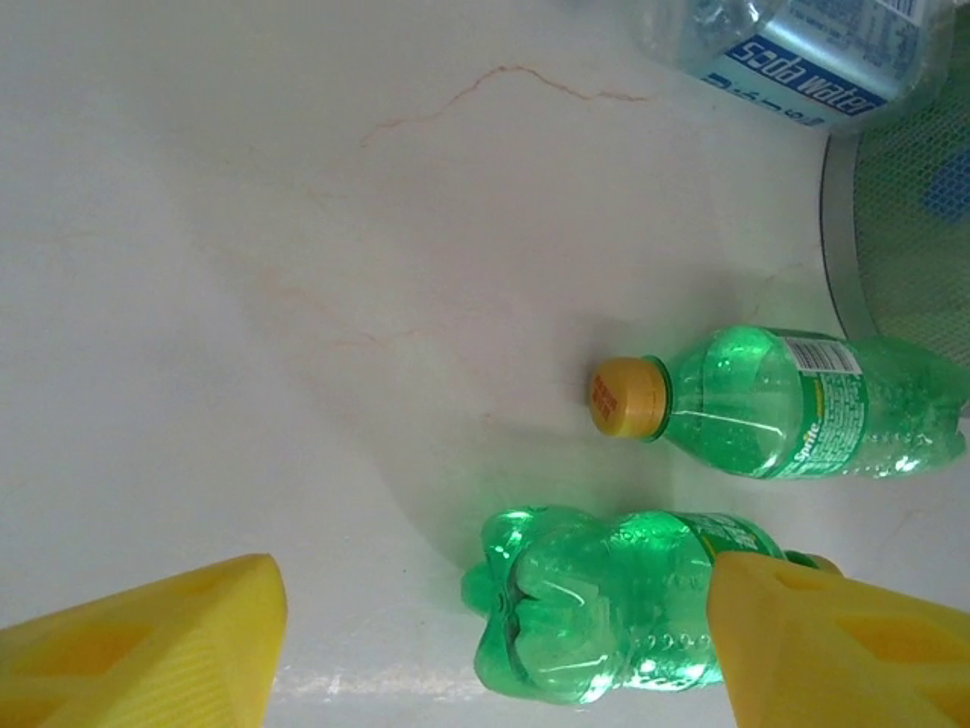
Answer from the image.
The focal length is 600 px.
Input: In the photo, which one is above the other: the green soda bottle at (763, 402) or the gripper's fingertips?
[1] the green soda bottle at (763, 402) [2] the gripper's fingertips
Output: [1] the green soda bottle at (763, 402)
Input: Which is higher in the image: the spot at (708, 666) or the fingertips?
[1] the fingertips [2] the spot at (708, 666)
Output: [1] the fingertips
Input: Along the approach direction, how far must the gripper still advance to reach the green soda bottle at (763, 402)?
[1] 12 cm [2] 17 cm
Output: [1] 12 cm
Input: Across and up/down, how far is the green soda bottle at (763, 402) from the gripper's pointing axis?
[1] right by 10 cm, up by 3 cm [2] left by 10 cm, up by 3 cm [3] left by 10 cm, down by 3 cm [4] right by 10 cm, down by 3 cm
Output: [4] right by 10 cm, down by 3 cm
